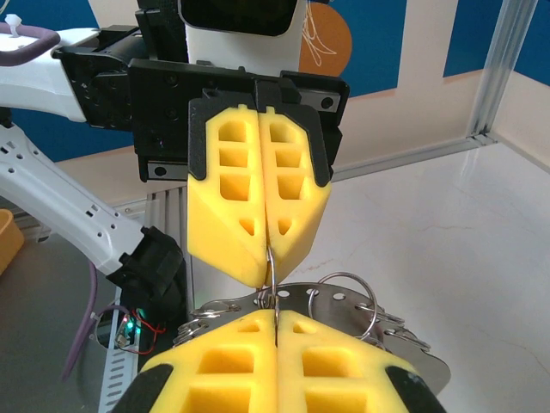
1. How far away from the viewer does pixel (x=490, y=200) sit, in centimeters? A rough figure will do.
62cm
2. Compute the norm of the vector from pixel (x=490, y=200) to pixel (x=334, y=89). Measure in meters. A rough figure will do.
0.59m
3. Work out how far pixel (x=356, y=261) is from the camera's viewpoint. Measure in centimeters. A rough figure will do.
55cm
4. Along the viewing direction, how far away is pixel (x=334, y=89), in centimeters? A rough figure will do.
16cm
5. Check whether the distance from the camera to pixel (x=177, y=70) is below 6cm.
no
